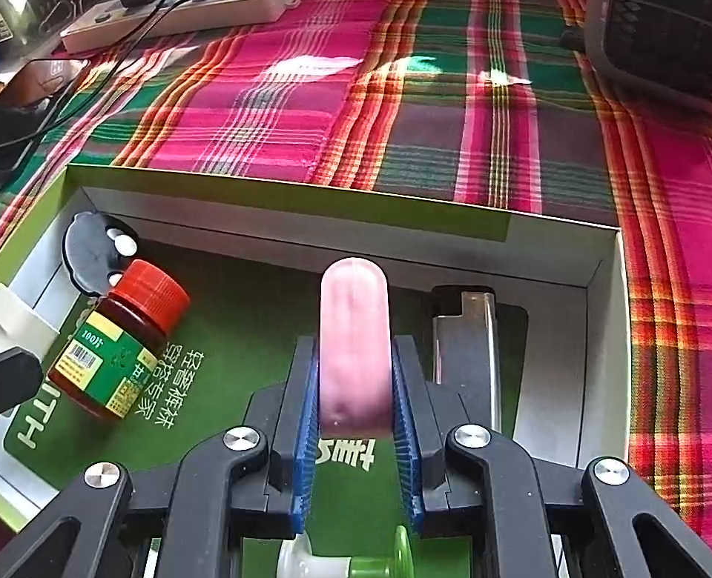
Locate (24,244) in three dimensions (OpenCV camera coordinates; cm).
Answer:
(-15.5, -1.6, 17.2)

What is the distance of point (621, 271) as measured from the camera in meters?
0.121

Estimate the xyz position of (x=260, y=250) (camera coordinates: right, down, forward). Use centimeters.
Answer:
(-3.9, -1.6, 18.3)

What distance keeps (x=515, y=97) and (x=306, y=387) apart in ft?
0.672

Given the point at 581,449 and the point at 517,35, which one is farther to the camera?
the point at 517,35

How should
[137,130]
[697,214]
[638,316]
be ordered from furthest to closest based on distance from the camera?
[137,130] → [697,214] → [638,316]

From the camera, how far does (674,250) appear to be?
0.163 m

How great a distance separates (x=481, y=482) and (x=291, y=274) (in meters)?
0.121

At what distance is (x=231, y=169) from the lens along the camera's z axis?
8.67 inches

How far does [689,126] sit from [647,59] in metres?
0.048

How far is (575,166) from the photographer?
7.74 inches

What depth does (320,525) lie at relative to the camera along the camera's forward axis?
0.127 metres

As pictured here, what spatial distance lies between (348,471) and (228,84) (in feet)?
0.795

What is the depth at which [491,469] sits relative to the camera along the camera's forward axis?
0.074m

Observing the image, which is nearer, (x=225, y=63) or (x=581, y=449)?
(x=581, y=449)

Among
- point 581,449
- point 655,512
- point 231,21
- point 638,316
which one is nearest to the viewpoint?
point 655,512

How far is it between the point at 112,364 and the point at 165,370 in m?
0.029

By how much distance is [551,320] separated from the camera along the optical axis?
15.3cm

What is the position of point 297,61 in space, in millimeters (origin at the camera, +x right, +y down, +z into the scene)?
(-39, -150, 274)

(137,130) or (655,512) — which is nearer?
(655,512)

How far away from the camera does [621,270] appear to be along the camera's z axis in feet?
0.398

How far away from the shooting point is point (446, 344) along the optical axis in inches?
5.62

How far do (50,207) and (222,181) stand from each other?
0.099 meters
